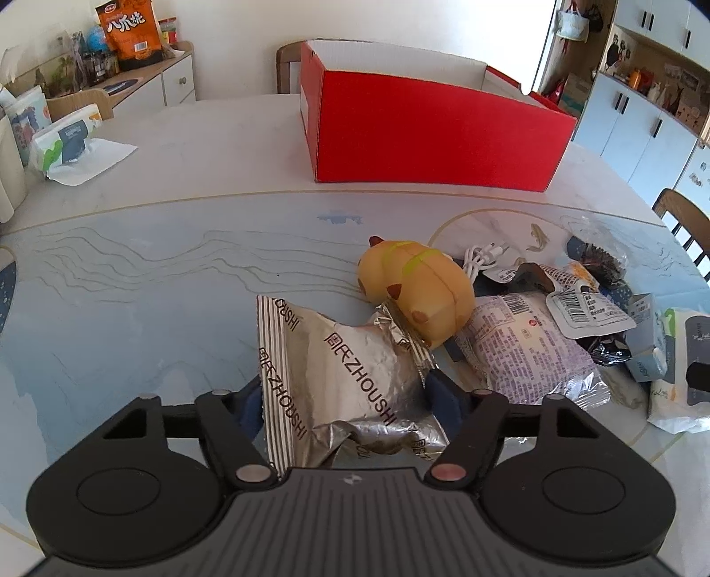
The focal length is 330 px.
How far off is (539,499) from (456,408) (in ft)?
0.194

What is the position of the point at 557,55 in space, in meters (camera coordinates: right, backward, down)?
(1.809, -1.908, -2.105)

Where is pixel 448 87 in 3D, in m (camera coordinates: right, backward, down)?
(0.081, -0.230, -0.174)

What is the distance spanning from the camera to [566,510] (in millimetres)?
41

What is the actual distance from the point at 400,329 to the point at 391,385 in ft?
0.104

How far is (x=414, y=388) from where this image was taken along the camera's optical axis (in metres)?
0.135

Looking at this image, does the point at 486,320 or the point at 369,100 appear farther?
the point at 369,100

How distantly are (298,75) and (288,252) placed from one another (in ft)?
3.256

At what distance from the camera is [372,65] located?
37.8 centimetres

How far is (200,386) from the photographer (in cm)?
16.3

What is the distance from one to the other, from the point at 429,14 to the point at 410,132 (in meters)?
0.998

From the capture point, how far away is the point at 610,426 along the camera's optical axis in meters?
0.162

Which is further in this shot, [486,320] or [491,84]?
[491,84]

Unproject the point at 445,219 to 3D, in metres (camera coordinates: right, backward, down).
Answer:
(0.083, -0.281, -0.067)

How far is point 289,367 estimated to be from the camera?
0.128 m

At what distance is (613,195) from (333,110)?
48.3 cm

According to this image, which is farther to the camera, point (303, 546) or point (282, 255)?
point (282, 255)

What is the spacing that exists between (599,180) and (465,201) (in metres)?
0.360

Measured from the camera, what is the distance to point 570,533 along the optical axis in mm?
36

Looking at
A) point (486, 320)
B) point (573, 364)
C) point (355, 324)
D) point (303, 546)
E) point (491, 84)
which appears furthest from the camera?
point (491, 84)

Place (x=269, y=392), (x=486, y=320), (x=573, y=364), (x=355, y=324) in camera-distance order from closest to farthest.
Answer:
(x=269, y=392) < (x=573, y=364) < (x=486, y=320) < (x=355, y=324)

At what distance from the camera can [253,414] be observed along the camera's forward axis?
0.352ft

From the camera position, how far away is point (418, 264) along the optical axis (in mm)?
170
